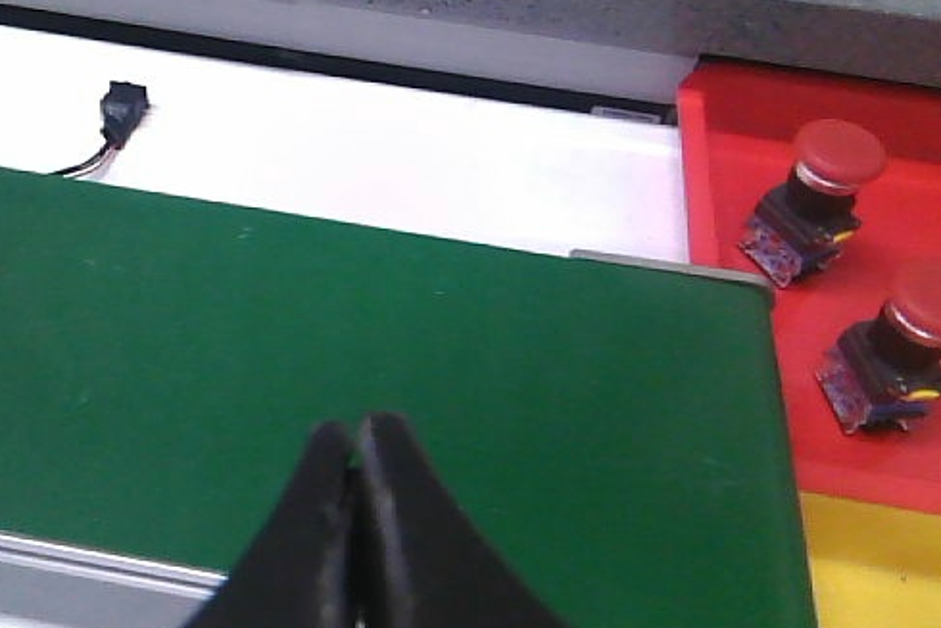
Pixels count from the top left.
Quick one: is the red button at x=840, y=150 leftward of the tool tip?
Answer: nope
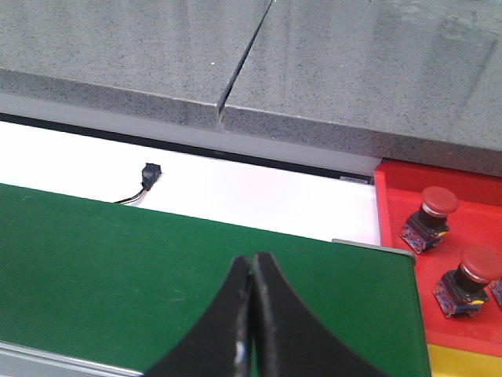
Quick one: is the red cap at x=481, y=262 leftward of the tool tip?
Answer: nope
